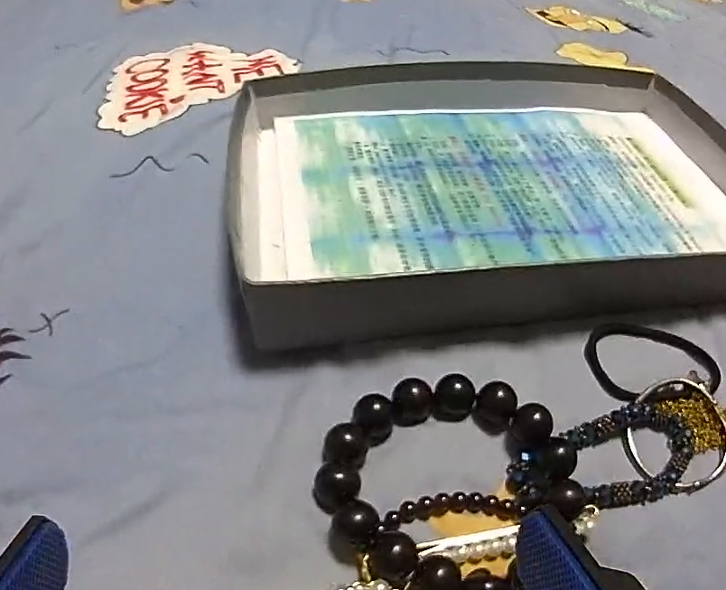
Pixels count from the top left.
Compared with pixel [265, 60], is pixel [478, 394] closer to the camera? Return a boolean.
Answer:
True
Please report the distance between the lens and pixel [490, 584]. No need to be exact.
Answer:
14 centimeters.
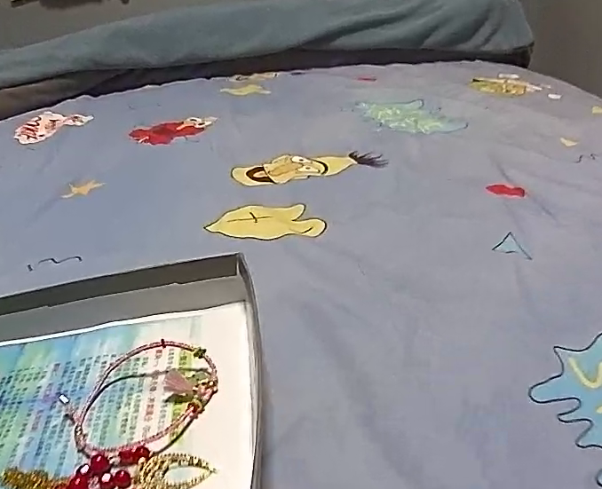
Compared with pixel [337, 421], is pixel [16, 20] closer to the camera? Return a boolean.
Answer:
False
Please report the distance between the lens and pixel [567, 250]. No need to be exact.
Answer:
39 centimeters.
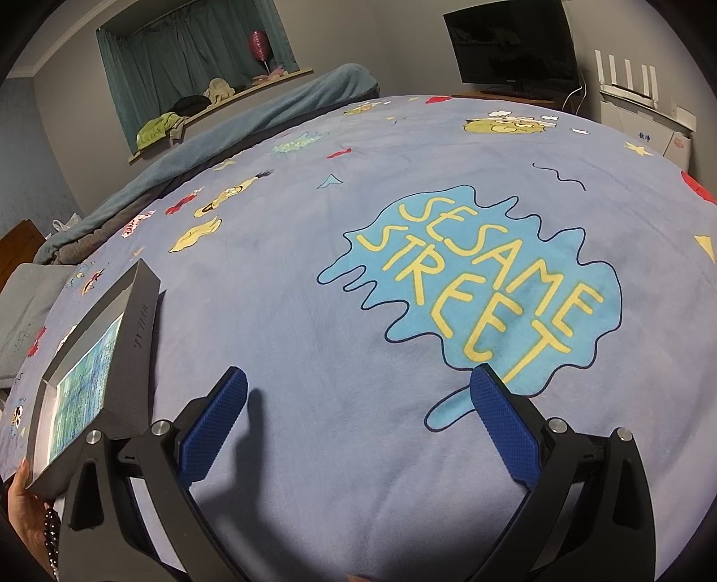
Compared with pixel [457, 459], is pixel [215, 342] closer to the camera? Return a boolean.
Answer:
False
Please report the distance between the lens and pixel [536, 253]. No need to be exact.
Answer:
13 centimeters.
